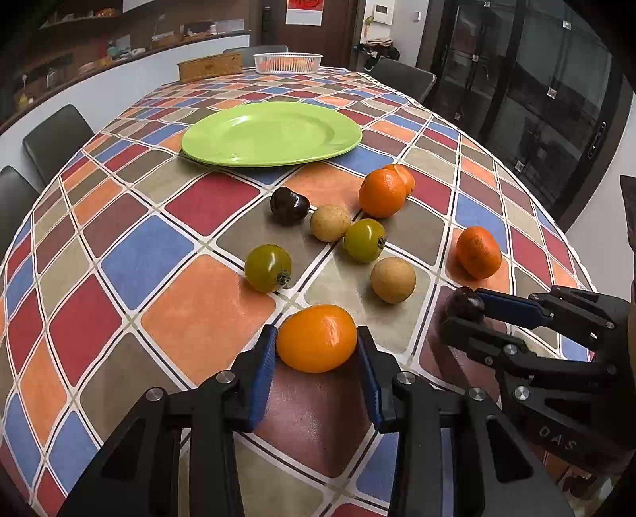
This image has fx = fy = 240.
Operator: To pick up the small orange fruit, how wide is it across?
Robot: ~37 mm
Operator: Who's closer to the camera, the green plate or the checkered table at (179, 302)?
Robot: the checkered table
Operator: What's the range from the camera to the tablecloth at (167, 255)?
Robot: ~153 mm
